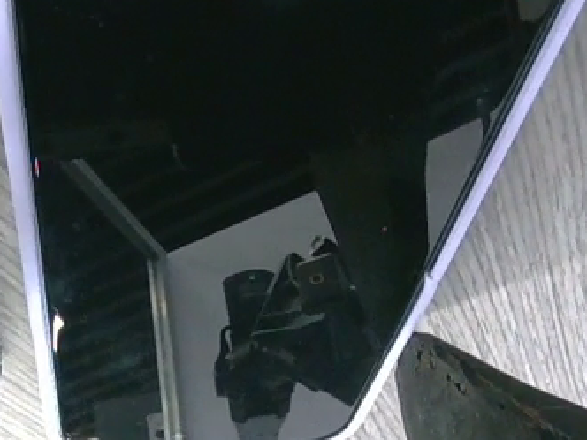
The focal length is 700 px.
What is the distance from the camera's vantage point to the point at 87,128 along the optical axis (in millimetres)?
100

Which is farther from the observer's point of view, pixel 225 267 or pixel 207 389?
pixel 207 389

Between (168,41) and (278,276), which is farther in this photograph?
(278,276)

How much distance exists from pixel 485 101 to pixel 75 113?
6.2 cm

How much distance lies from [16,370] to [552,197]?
0.389 ft

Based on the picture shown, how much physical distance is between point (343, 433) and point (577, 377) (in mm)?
67

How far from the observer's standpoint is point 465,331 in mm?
168

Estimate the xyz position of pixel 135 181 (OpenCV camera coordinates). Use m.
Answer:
(-0.025, -0.006, 0.109)

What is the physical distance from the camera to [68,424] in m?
0.150

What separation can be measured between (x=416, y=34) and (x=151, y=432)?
107mm

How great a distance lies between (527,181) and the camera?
0.135m

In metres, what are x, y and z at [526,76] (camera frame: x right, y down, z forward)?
(0.034, -0.021, 0.109)

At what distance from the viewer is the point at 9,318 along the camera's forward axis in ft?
0.449

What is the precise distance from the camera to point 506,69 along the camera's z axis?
10.8cm

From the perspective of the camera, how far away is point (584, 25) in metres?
0.112

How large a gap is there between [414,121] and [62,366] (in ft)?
0.275

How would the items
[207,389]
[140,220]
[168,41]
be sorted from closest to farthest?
[168,41] < [140,220] < [207,389]

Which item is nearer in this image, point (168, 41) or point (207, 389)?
point (168, 41)

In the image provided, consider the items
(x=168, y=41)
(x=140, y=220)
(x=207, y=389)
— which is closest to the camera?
(x=168, y=41)

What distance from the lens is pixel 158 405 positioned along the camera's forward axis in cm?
15.2

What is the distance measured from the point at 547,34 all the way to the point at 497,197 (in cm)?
3.9

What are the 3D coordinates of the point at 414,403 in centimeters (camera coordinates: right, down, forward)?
(2.4, 3.6, 13.9)

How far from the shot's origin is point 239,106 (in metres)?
0.104
